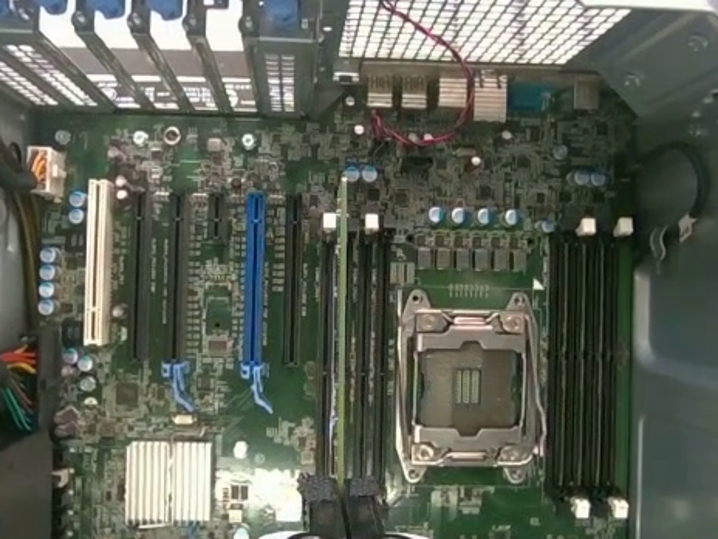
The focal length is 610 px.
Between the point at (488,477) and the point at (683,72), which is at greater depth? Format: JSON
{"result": "point at (488,477)"}
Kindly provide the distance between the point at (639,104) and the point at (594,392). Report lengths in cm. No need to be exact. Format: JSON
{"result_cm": 15}
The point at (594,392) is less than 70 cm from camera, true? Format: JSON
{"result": true}
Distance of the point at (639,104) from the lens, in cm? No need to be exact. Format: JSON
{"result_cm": 29}
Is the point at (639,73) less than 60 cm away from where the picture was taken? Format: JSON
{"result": true}
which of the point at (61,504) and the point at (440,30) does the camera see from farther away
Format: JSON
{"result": "point at (61,504)"}
